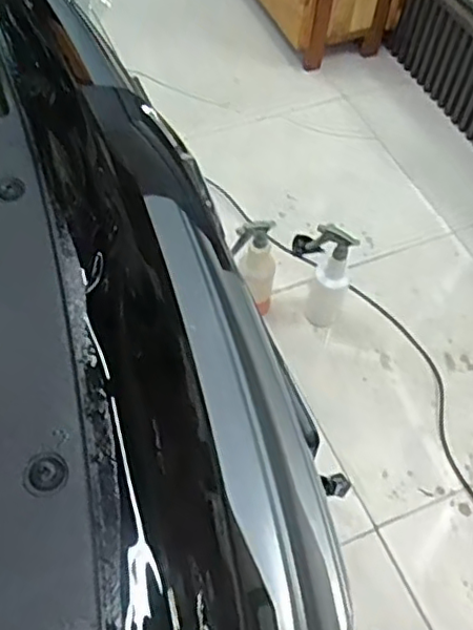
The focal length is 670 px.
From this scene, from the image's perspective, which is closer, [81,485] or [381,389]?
[81,485]

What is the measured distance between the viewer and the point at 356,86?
2.167 meters

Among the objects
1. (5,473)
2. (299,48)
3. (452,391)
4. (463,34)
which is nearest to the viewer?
(5,473)

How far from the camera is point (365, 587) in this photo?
1.308m

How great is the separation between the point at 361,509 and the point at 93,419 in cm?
114.9

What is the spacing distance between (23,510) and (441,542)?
1236 mm

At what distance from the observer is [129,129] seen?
0.540 metres

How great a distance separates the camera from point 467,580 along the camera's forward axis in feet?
4.395

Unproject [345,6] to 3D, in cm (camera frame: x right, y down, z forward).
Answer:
(33.6, -95.3, 206.7)

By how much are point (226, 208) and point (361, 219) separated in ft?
1.222

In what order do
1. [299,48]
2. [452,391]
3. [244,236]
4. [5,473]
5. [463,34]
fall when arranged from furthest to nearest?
1. [299,48]
2. [463,34]
3. [452,391]
4. [244,236]
5. [5,473]

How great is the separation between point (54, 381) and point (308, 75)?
205.2 centimetres

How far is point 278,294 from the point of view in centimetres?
167.3

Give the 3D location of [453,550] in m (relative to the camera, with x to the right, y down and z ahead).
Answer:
(0.433, 0.471, 1.377)

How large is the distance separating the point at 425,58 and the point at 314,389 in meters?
1.138

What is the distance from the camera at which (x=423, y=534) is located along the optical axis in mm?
1392

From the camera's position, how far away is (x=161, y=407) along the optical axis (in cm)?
40.3

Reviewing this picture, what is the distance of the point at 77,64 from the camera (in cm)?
57.5

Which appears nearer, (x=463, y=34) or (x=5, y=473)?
(x=5, y=473)

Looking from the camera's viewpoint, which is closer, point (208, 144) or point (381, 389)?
point (381, 389)

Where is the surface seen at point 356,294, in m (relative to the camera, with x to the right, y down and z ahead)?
(0.300, -0.052, 1.696)

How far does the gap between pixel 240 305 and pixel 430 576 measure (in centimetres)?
98.3

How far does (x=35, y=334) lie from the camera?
1.230 feet
